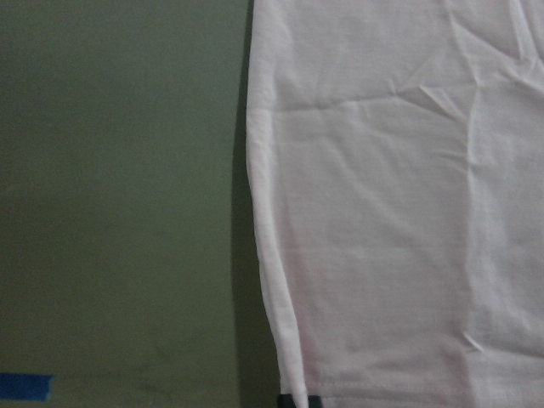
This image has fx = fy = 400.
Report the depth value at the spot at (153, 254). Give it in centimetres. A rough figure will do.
Roughly 16 cm from the viewpoint.

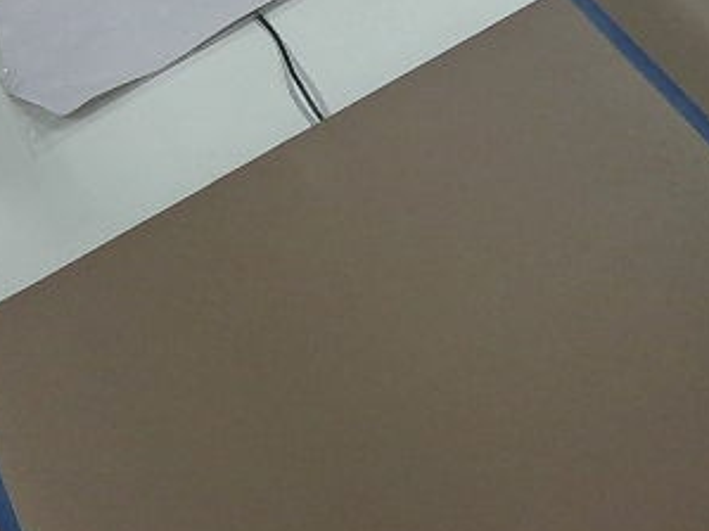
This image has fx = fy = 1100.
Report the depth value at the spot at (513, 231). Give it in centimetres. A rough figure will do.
Roughly 57 cm from the viewpoint.

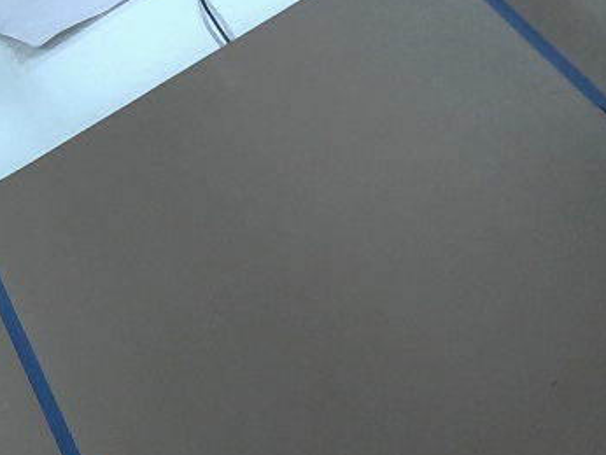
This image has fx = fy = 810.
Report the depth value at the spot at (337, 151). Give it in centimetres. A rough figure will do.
Roughly 55 cm from the viewpoint.

